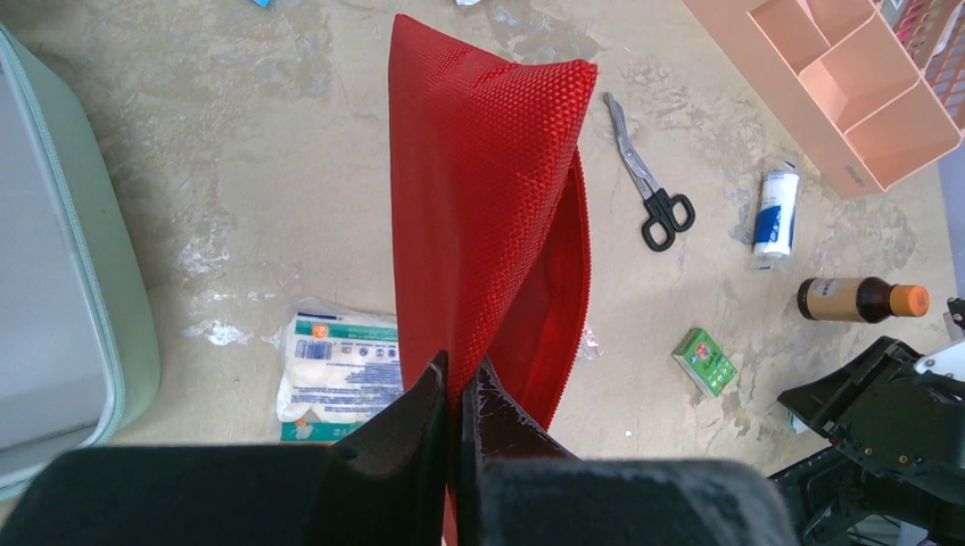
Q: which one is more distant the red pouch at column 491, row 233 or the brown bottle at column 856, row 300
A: brown bottle
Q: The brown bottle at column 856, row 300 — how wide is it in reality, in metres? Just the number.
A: 0.041
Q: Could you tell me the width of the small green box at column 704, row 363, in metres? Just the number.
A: 0.037
